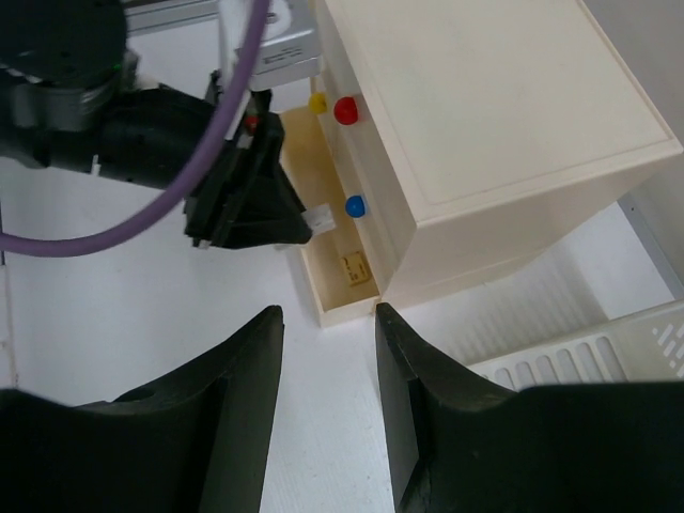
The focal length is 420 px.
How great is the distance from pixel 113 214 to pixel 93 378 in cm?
18.2

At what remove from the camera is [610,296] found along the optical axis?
0.468m

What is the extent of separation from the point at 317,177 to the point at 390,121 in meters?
0.261

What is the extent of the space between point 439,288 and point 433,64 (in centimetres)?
20.8

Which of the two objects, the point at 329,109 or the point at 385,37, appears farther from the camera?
the point at 329,109

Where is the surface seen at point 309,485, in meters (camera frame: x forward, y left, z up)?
(0.395, 0.033, -0.213)

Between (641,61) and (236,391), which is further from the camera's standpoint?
(641,61)

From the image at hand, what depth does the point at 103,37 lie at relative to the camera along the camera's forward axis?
0.523 ft

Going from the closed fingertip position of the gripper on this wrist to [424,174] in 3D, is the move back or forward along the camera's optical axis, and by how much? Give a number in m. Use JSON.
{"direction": "forward", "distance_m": 0.085}

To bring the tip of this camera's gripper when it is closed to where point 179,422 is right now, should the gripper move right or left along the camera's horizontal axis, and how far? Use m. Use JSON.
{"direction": "left", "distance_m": 0.017}

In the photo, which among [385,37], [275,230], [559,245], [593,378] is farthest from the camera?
[559,245]

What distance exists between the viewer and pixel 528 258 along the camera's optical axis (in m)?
0.401

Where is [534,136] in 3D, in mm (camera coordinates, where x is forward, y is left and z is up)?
(245, -111, 72)

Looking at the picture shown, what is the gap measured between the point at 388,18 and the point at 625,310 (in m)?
0.402

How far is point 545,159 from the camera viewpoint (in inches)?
9.43

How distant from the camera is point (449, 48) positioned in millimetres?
266

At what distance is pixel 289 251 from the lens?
1.546 ft

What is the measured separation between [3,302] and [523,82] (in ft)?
1.715

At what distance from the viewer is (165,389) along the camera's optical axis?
78mm

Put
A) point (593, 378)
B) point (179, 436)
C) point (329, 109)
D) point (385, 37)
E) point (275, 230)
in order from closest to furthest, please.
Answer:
point (179, 436) → point (385, 37) → point (275, 230) → point (329, 109) → point (593, 378)

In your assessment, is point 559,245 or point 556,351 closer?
point 556,351

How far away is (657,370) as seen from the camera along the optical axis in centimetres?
40.2

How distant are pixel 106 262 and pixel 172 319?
10.2cm

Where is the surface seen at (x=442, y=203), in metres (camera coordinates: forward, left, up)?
(0.228, -0.053, 0.030)

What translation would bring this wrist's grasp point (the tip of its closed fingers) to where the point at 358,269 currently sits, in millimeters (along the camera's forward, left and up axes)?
(303, -21, 8)

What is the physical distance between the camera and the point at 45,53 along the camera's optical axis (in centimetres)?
15.0

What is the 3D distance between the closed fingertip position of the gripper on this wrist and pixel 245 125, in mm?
135
